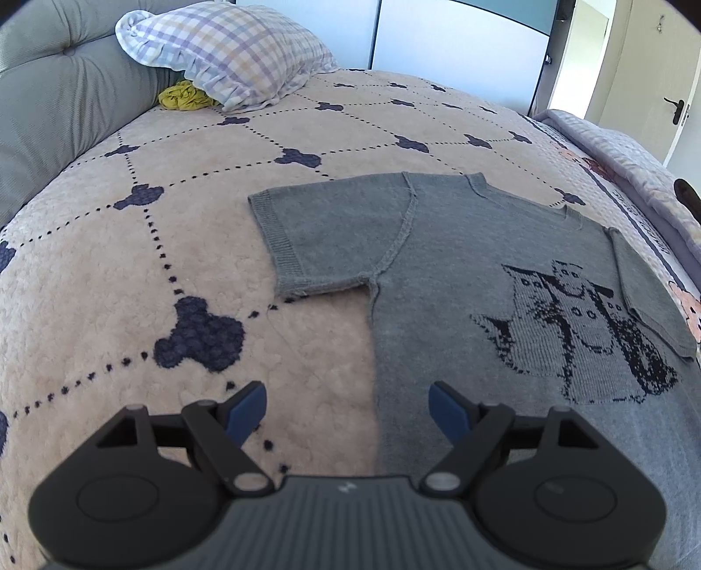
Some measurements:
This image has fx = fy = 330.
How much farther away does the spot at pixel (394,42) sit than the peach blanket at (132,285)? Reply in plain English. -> 97cm, approximately.
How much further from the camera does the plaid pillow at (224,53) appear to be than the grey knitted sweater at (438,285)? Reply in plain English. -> My estimate is 23cm.
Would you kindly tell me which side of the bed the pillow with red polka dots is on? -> The pillow has a checked pattern rather than red polka dots, and it is on the left side of the bed.
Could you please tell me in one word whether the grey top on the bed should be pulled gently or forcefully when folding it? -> Gently
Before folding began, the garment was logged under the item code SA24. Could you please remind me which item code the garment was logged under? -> SA24
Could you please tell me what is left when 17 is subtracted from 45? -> 28
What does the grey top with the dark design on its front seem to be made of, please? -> Soft knitted fabric
